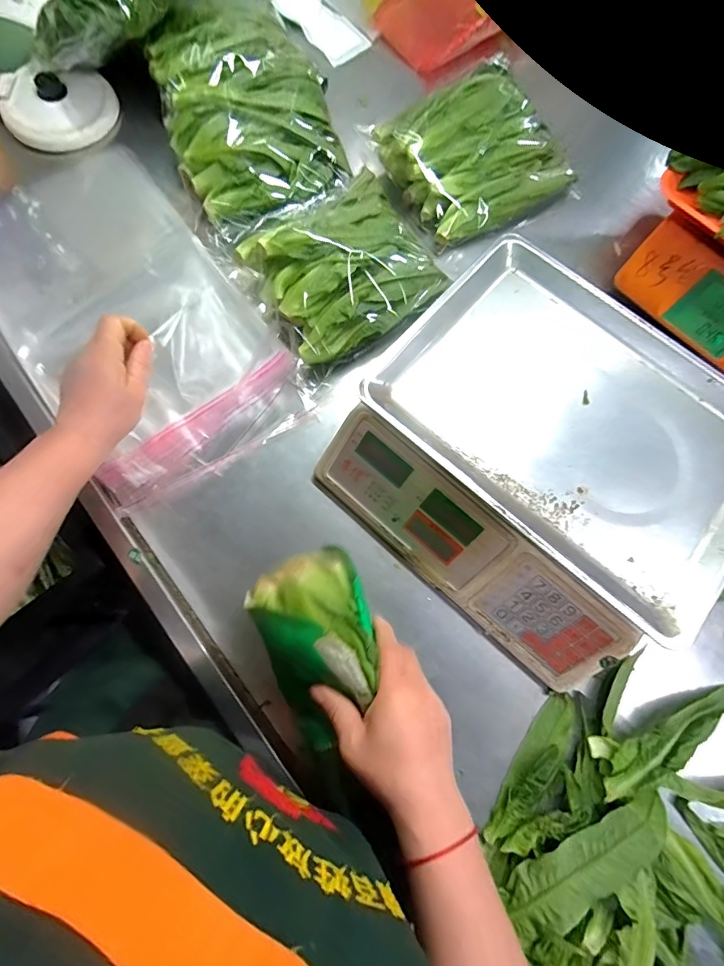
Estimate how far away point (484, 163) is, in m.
0.519
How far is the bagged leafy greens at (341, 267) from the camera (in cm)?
49.8
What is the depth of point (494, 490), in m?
0.376
